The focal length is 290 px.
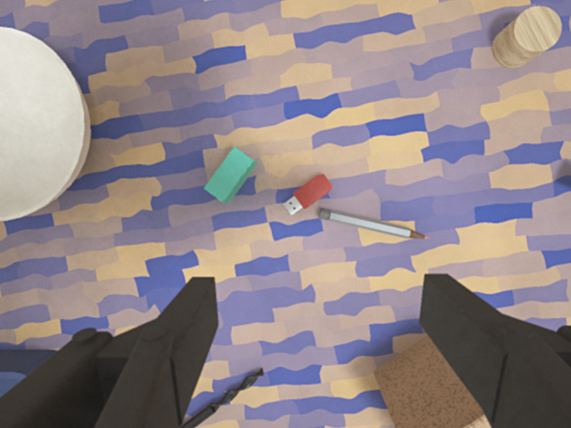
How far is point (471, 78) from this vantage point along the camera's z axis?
24.2cm

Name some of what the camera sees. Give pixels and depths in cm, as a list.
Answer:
- pencil (369, 224): 24.3 cm
- plug (308, 194): 24.6 cm
- bowl (36, 125): 26.6 cm
- cylinder (527, 37): 21.4 cm
- block (231, 175): 23.8 cm

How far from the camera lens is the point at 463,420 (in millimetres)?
166

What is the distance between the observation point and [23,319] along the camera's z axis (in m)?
0.277

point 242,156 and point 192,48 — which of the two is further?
point 192,48

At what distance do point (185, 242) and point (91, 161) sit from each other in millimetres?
114

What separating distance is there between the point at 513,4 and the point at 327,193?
21.3cm

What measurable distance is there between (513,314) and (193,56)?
35.1 centimetres

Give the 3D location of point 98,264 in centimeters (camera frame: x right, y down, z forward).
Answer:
(-17.1, 4.6, 27.0)

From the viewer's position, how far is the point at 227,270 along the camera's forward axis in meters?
0.262

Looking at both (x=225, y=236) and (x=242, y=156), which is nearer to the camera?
(x=242, y=156)

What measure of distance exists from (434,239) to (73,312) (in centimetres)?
33.0

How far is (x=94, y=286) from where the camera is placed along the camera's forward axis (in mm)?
271

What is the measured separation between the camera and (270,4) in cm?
25.2

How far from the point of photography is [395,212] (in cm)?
25.0

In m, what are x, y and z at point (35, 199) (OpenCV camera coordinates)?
(-0.212, -0.012, 0.251)

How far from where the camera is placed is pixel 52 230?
272 millimetres
